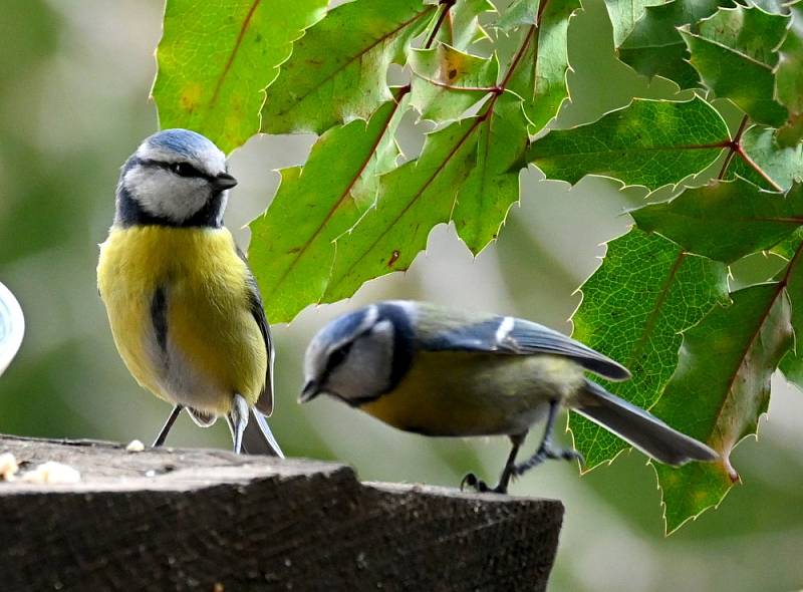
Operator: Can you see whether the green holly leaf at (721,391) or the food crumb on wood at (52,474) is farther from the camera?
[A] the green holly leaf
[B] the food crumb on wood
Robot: [A]
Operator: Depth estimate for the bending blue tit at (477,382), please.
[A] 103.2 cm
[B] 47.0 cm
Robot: [B]
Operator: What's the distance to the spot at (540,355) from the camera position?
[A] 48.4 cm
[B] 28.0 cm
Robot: [A]
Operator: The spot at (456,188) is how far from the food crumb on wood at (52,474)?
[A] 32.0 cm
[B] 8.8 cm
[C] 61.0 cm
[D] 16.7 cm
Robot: [D]
